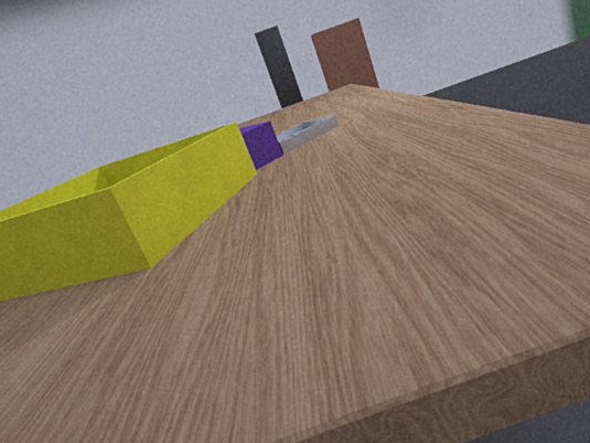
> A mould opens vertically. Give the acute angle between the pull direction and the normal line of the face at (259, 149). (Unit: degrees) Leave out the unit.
90
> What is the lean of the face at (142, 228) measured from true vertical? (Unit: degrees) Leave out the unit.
0
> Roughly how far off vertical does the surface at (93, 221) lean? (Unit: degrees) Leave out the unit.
0
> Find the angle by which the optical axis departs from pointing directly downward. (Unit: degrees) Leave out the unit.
71
